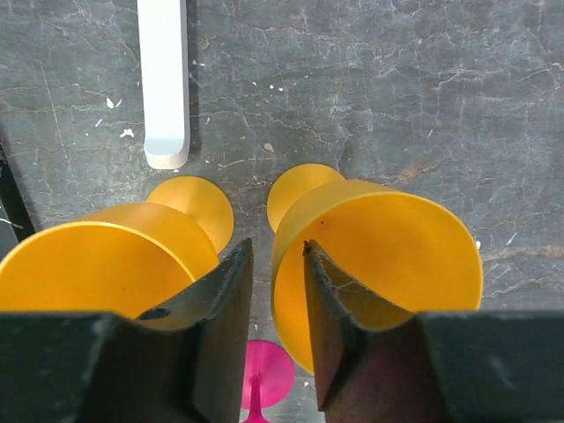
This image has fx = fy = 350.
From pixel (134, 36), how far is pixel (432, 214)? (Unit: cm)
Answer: That's roughly 24.4 centimetres.
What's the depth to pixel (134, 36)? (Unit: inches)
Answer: I'd estimate 10.0 inches.
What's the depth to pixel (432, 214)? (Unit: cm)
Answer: The camera is 13.8 centimetres from pixel (432, 214).
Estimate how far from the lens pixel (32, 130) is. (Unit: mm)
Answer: 263 millimetres.
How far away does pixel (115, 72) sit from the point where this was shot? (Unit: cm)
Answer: It's about 25.8 centimetres away.
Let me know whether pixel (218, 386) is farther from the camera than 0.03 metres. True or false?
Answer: True.
